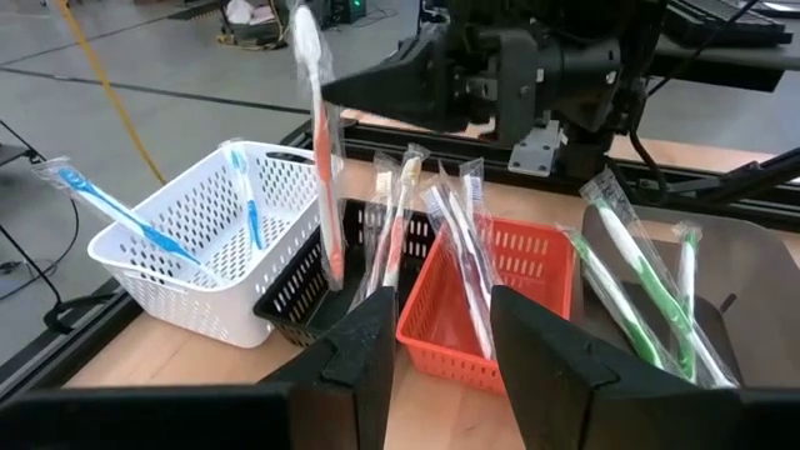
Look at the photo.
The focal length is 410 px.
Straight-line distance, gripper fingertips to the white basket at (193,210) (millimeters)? 370 millimeters
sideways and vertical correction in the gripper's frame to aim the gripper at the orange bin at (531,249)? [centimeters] right by 10.4 centimeters; down by 8.6 centimeters
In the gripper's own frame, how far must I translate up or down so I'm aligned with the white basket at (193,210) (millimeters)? down by 65 millimeters
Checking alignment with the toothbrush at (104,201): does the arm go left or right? left
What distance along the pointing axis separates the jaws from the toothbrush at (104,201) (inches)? 8.7 inches
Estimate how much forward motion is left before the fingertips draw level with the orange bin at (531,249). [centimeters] 23.9 centimeters
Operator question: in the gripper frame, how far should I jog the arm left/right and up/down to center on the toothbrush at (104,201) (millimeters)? left by 257 millimeters; down by 36 millimeters
